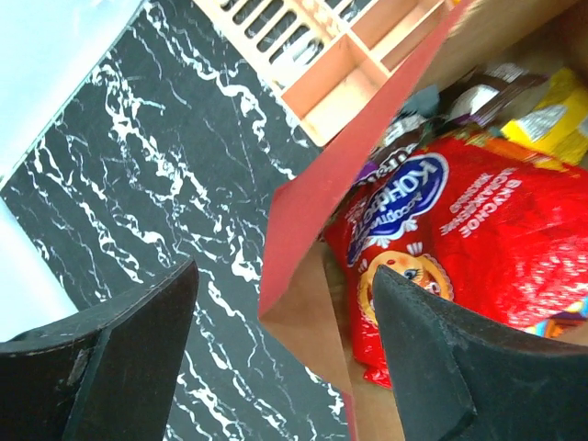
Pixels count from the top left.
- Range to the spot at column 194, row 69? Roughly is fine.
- 18 in
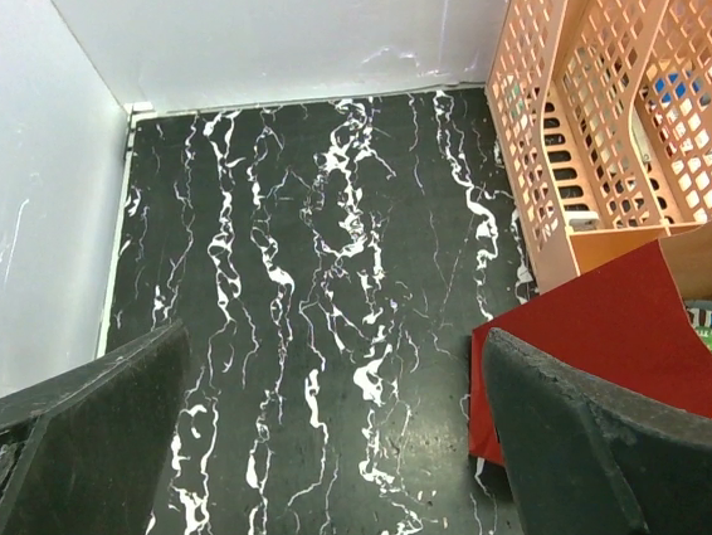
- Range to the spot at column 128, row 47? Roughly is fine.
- 21 in
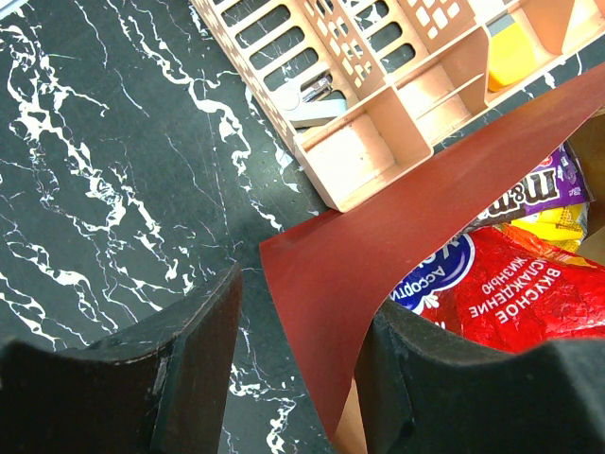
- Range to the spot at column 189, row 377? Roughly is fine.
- 3 in
